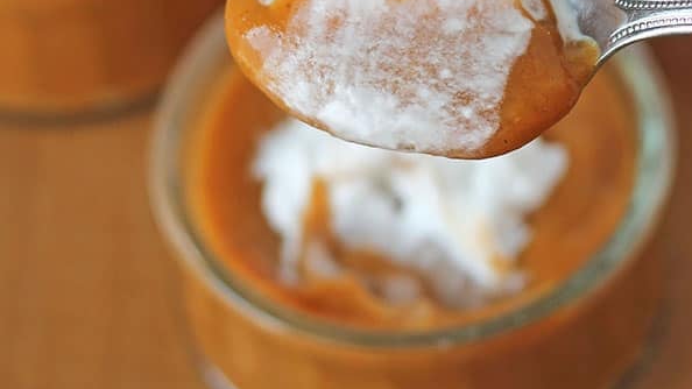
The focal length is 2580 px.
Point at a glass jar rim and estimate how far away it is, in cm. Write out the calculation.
Location: (466, 332)
Endpoints: (154, 211), (662, 211)
Span in pixels = 662 − 154 = 508 px
Physical span ≈ 8.2 cm
Depth = focal length × physical span ÷ span in pixels = 2580 × 8.2 ÷ 508 = 41.6 cm
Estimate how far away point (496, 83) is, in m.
0.347
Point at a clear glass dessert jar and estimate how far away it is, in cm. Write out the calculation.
Location: (421, 369)
Endpoints: (188, 313), (649, 323)
Span in pixels = √((649 − 188)² + (323 − 313)²) = 461 px
Physical span ≈ 7.4 cm
Depth = focal length × physical span ÷ span in pixels = 2580 × 7.4 ÷ 461 = 41.4 cm
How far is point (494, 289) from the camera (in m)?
0.414
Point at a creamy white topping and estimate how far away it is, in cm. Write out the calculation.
Location: (407, 212)
Endpoints: (262, 191), (530, 228)
Span in pixels = √((530 − 262)² + (228 − 191)²) = 271 px
Physical span ≈ 4.4 cm
Depth = focal length × physical span ÷ span in pixels = 2580 × 4.4 ÷ 271 = 41.9 cm
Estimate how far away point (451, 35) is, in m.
0.348
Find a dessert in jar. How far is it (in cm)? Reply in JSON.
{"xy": [411, 233], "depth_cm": 42.1}
